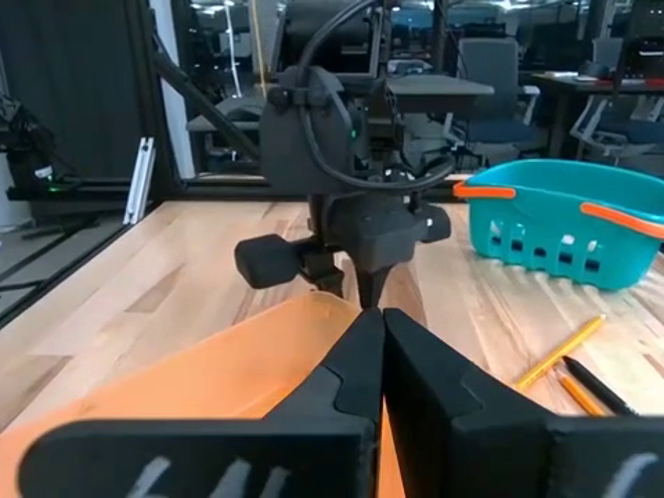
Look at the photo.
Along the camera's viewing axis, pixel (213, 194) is 0.76 metres out.
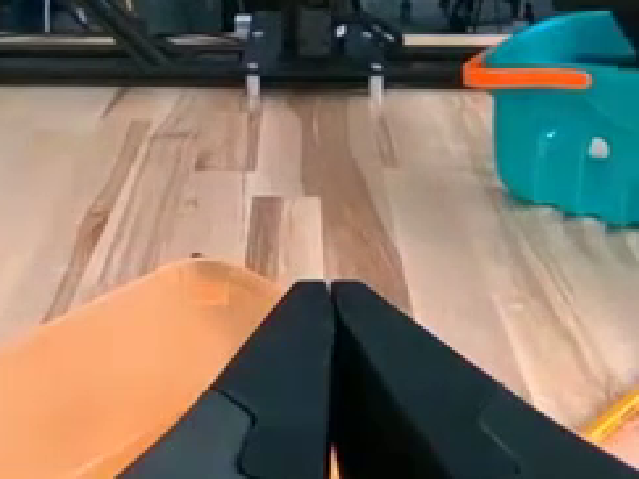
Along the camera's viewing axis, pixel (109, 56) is 0.75 metres out.
